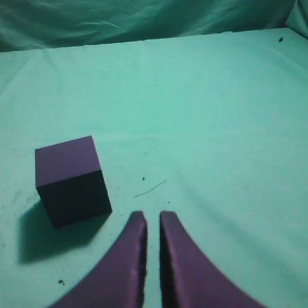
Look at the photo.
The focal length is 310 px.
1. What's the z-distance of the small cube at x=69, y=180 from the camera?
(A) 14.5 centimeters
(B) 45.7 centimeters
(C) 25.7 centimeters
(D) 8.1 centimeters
(C) 25.7 centimeters
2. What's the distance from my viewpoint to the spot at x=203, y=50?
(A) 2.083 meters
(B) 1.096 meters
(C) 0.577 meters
(C) 0.577 meters
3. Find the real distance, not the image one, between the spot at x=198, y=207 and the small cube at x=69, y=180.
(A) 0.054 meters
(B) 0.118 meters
(B) 0.118 meters
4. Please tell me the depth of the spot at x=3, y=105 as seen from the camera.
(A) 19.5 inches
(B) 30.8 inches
(A) 19.5 inches
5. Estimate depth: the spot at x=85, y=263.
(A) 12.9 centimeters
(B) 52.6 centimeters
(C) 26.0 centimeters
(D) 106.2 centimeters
(C) 26.0 centimeters
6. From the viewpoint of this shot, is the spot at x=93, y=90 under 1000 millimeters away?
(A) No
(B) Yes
(B) Yes
